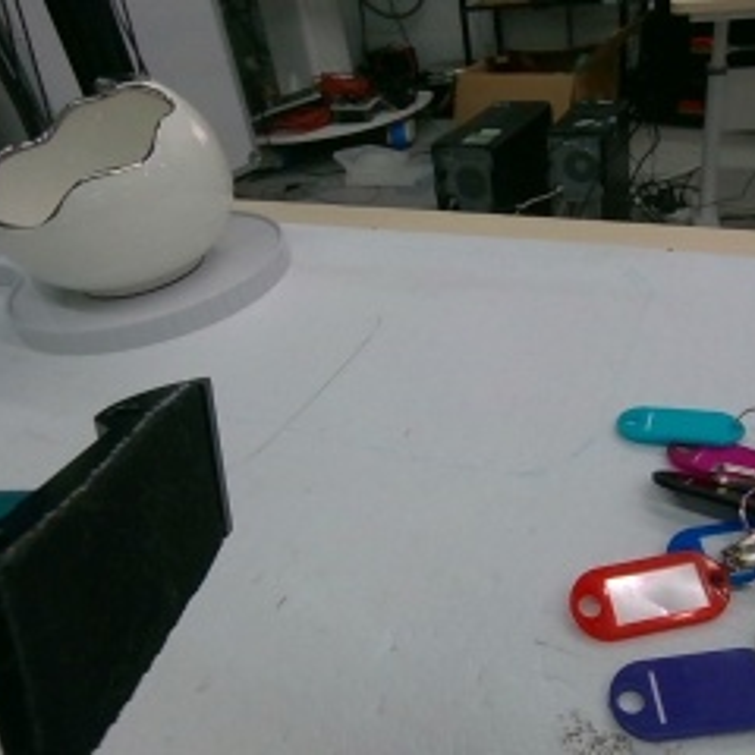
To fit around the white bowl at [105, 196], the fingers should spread 0.123 metres.
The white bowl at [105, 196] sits 0.337 metres from the camera.
